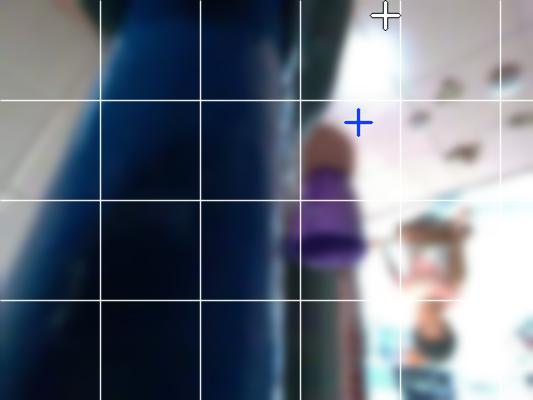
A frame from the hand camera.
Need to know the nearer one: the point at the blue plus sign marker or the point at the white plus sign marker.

It looks like the point at the white plus sign marker is nearer.

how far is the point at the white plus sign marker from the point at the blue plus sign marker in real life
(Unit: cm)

~31.7 centimeters

